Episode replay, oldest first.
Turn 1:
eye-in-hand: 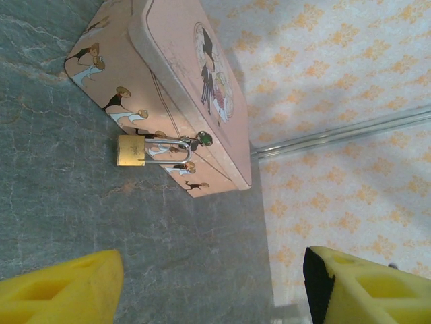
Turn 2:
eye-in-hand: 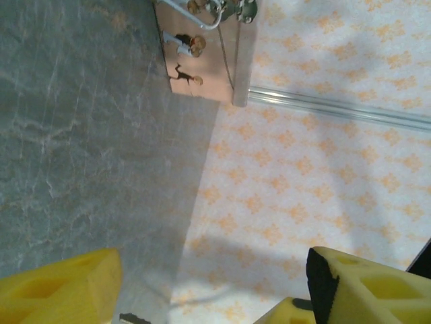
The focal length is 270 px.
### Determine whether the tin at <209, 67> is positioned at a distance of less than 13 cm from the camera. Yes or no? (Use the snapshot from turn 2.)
no

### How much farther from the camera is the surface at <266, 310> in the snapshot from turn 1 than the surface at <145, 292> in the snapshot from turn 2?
21.3 cm

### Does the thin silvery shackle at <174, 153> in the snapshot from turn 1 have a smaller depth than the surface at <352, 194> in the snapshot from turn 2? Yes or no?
yes

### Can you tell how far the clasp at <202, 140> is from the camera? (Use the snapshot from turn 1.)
27.1 cm

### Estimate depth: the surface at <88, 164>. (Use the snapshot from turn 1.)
22.3 cm

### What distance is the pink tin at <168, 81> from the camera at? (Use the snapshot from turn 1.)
21.8 cm

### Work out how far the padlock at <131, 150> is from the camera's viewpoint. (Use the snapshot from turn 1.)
25.0 cm

